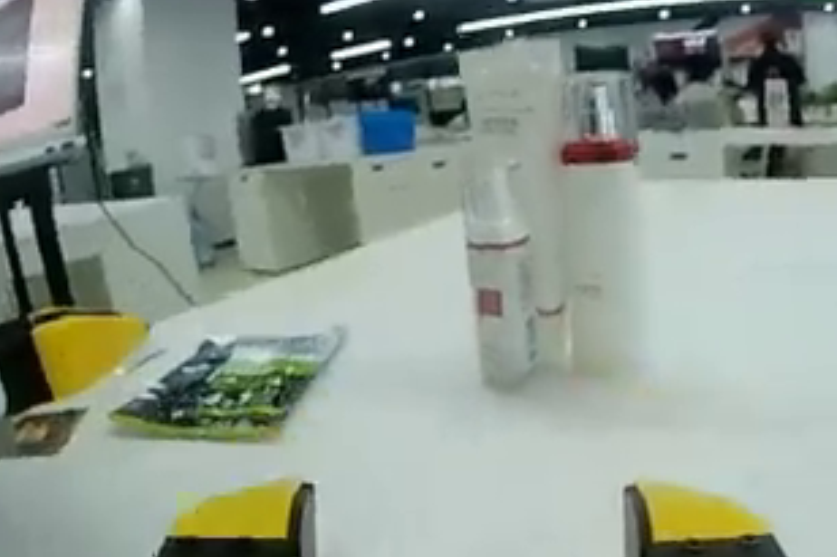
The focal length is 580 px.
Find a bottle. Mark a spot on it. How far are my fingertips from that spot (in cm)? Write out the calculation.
Where the fingertips would meet: pixel (517, 477), depth ≈ 12.8 cm
Bottle: pixel (498, 240), depth ≈ 29.5 cm
Forward = object depth - fingertip depth = 29.5 - 12.8 = 16.7 cm
Right of the fingertips ≈ 0.3 cm
Down from the fingertips ≈ -5.6 cm
Total distance = √(forward² + right² + down²) = √(16.7² + 0.3² + (-5.6)²) = 17.6 cm
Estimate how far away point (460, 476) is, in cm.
24.4
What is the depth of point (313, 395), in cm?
33.8
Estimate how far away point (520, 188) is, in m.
0.307
